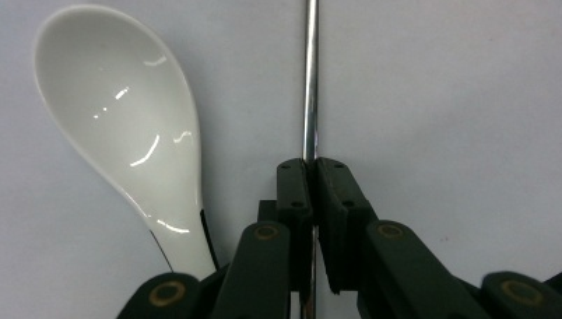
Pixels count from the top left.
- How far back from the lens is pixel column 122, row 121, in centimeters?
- 10.8 cm.
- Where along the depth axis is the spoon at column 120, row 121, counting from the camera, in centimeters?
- 10.8 cm.
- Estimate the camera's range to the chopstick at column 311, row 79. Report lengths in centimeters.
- 10.6 cm.
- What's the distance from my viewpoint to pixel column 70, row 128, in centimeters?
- 10.7 cm.
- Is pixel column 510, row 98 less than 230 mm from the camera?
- Yes.
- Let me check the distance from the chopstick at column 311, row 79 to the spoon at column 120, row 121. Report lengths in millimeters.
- 69 mm.
